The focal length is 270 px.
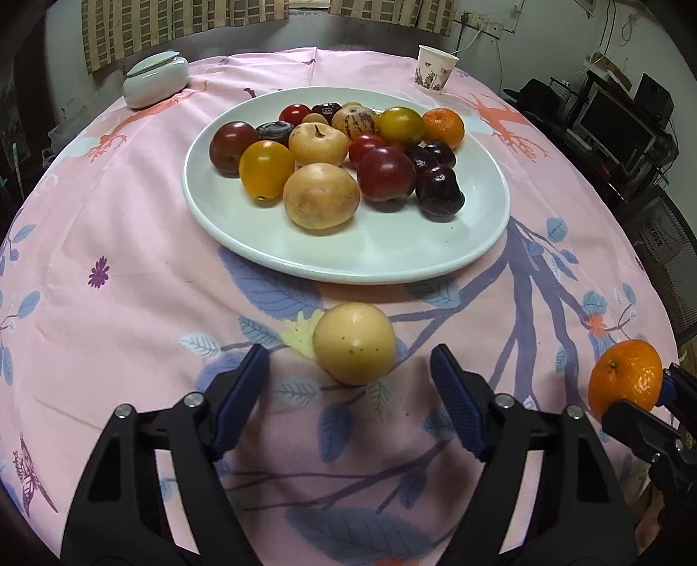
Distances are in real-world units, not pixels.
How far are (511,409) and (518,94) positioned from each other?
1.392 metres

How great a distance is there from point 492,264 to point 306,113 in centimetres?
20.1

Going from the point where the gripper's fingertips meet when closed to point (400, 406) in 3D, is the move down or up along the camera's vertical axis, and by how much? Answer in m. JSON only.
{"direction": "down", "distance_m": 0.028}

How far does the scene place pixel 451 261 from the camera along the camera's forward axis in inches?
5.04

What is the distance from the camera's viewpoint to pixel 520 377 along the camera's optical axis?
129 mm

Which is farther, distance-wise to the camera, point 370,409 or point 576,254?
point 576,254

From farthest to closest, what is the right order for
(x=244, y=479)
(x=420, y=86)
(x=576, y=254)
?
(x=420, y=86), (x=576, y=254), (x=244, y=479)

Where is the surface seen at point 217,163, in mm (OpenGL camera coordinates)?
(-97, 84, -169)

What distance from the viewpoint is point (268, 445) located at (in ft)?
0.324

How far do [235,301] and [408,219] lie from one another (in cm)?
12.4

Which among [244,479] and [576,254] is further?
[576,254]

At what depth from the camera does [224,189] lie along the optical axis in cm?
17.1

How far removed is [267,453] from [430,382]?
0.087 m

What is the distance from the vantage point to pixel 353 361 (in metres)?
0.102

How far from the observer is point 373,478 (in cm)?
9.5

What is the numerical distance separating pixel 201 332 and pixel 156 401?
4.7cm

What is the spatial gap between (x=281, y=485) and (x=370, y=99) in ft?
1.112

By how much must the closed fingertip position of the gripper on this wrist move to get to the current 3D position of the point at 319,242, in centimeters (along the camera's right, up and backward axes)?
(-1.7, 5.5, -2.9)

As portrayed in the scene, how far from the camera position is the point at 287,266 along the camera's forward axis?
0.118 metres

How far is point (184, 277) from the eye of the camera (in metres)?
0.140

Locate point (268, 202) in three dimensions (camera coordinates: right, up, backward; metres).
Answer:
(-0.055, 0.051, -0.174)

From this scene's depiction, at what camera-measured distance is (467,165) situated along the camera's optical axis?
0.707 ft

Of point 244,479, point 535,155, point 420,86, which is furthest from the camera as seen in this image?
point 420,86

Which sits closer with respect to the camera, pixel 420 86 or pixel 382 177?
pixel 382 177

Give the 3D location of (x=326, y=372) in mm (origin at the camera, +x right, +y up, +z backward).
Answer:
(-10, -46, -121)

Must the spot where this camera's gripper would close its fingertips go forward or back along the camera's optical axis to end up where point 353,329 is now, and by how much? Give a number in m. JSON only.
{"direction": "back", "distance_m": 0.024}

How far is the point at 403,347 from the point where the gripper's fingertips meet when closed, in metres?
0.029
